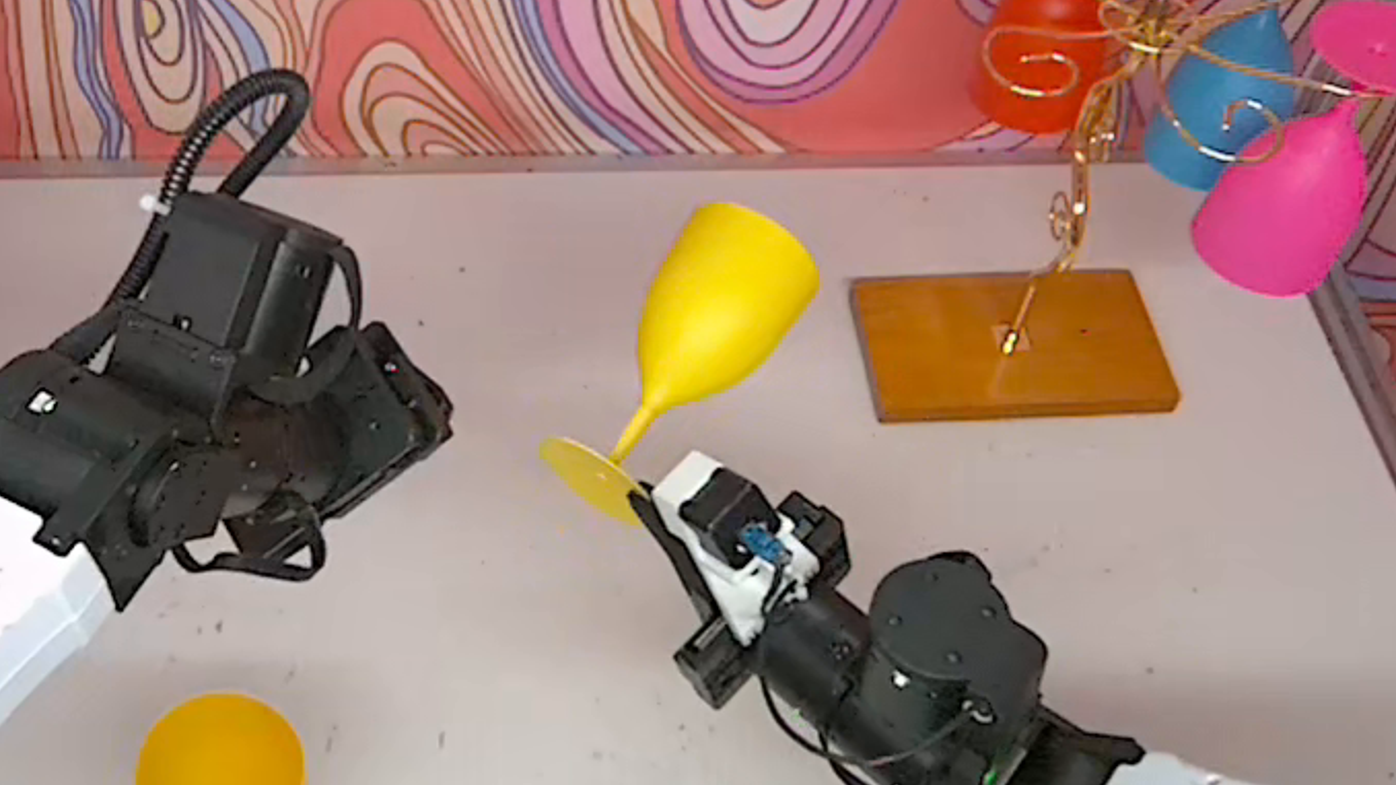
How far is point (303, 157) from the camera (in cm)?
126.8
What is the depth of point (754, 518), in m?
0.650
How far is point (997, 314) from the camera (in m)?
1.112
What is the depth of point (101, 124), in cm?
124.2
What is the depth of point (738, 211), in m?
0.837
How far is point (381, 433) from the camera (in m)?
0.665
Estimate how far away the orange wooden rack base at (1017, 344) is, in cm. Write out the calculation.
Physical size ≈ 22.6 cm
Opposite edges: (864, 353), (1170, 335)
Size in pixels = √((1170 − 864)² + (353 − 335)²) = 307 px
Focal length ≈ 1510 px
Distance = focal length × physical size / size in pixels = 1510 × 22.6 / 307 = 111.2 cm
